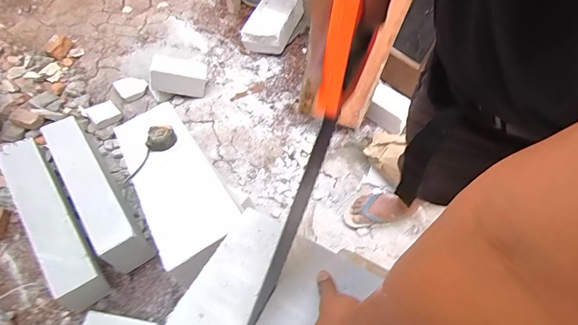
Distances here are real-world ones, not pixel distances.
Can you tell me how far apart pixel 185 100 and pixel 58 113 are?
1.711ft

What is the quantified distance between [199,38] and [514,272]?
1.66 m

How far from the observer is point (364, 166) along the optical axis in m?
1.32

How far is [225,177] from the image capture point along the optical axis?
49.49 inches

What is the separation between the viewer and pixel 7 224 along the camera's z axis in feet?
3.76

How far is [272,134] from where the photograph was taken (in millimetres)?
1375

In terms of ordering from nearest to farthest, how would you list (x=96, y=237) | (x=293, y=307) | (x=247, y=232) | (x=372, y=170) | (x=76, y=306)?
1. (x=293, y=307)
2. (x=247, y=232)
3. (x=96, y=237)
4. (x=76, y=306)
5. (x=372, y=170)

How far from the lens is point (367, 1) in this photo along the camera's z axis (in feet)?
0.91

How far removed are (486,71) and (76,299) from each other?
3.910 ft

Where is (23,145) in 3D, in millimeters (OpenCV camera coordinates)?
(-804, -52, 1014)

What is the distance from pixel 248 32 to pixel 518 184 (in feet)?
5.15

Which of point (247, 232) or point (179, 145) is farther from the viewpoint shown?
point (179, 145)

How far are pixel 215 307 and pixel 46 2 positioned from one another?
1.97 m

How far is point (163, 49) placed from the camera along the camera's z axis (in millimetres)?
1517

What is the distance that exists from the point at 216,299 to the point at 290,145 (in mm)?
974

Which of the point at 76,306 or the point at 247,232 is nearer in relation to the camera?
the point at 247,232

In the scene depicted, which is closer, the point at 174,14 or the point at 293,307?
the point at 293,307

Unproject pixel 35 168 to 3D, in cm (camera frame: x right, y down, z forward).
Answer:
(-76.4, 1.9, 101.0)

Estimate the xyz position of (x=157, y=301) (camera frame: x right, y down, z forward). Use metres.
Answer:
(-0.398, 0.423, 1.018)

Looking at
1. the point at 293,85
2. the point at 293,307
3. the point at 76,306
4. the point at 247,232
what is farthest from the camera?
the point at 293,85

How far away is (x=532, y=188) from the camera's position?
12.1 centimetres

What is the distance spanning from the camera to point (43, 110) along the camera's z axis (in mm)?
1363

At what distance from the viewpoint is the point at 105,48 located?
1554 mm
